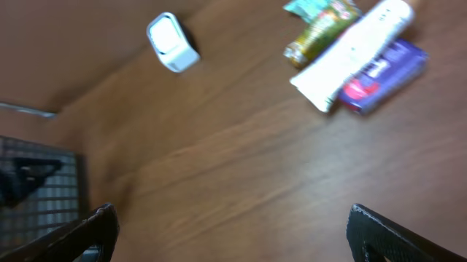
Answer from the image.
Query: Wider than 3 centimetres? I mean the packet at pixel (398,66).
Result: Yes.
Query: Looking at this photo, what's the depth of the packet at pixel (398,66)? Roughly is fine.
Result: Around 14 inches.
